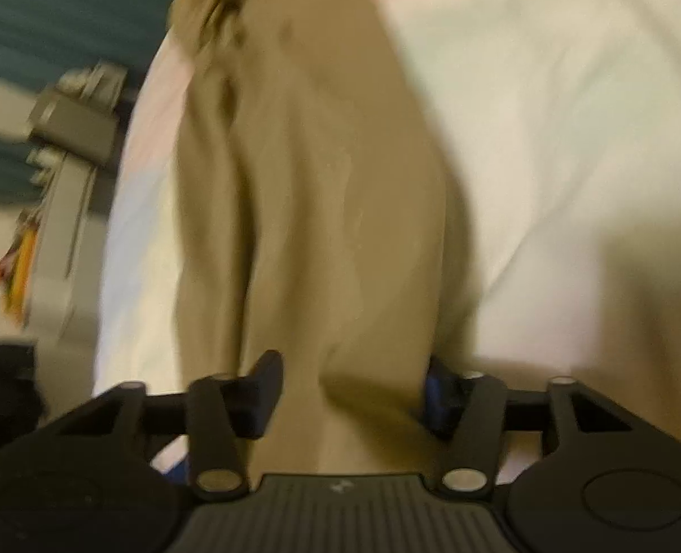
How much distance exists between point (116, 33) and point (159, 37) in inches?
7.81

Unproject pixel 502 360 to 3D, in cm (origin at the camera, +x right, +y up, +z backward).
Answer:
(6.2, -3.2, -15.0)

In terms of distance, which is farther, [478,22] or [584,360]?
[478,22]

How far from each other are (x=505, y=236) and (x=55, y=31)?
1.99 meters

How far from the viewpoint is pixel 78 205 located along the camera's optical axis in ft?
4.24

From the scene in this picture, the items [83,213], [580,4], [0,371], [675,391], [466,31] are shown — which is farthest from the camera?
[83,213]

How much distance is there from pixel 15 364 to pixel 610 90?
1.46 metres

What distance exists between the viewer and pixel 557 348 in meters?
0.14

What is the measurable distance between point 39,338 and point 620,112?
1.63m

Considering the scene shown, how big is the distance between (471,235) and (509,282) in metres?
0.02

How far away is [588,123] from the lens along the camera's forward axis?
5.31 inches

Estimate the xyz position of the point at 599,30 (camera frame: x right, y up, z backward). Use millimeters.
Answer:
(109, 103, -130)

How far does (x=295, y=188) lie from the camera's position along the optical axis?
20.0cm

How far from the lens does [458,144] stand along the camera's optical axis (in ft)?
0.58

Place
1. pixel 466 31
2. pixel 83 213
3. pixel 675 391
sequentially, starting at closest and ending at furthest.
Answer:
pixel 675 391
pixel 466 31
pixel 83 213

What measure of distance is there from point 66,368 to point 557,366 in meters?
1.60

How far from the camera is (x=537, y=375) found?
0.14 metres

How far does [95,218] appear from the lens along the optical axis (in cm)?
133.3

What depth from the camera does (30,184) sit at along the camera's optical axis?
1.51 meters

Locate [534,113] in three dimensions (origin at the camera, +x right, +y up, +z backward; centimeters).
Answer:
(7.9, 6.7, -15.0)

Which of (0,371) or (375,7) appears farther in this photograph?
(0,371)

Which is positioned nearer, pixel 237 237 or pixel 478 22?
pixel 478 22

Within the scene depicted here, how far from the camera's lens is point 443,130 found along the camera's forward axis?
0.18m
